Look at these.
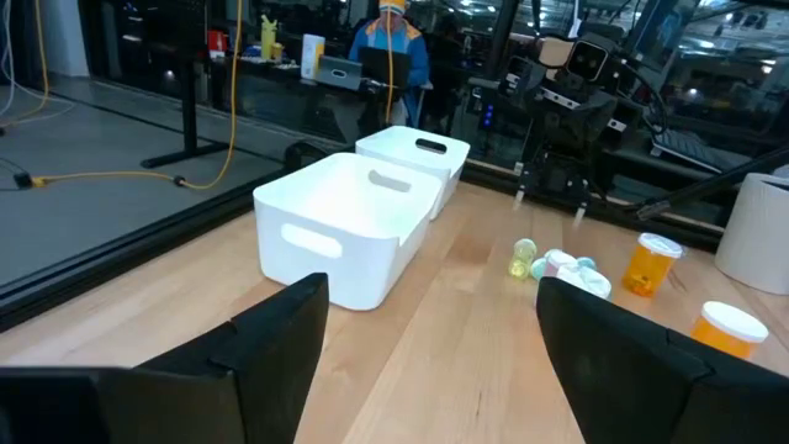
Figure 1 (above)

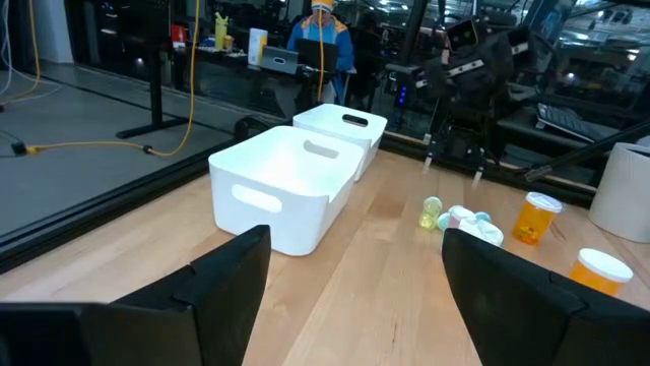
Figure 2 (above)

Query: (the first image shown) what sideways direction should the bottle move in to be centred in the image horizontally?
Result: left
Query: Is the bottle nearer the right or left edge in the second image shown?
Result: right
